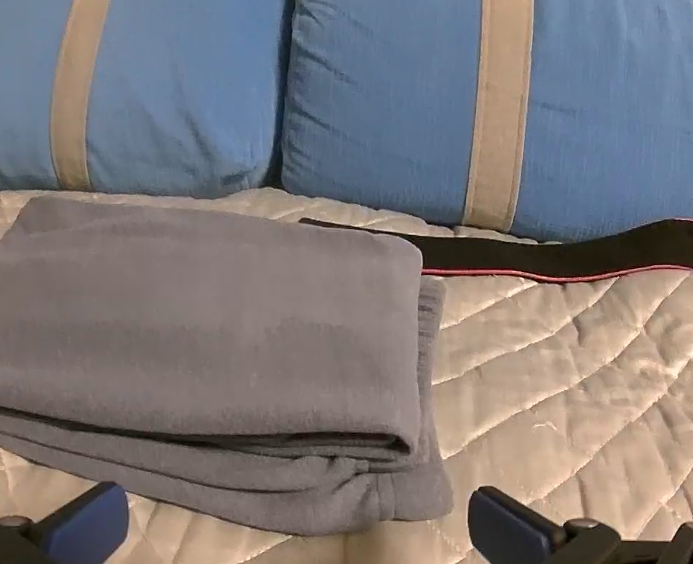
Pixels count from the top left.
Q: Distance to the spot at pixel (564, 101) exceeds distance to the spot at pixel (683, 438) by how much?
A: 17.6 cm
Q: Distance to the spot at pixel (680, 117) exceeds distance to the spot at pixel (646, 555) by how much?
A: 32.6 cm
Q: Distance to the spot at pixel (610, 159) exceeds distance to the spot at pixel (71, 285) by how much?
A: 16.8 cm
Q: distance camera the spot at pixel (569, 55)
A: 40.6 cm
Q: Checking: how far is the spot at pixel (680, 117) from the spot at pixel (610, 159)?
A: 8.7 cm
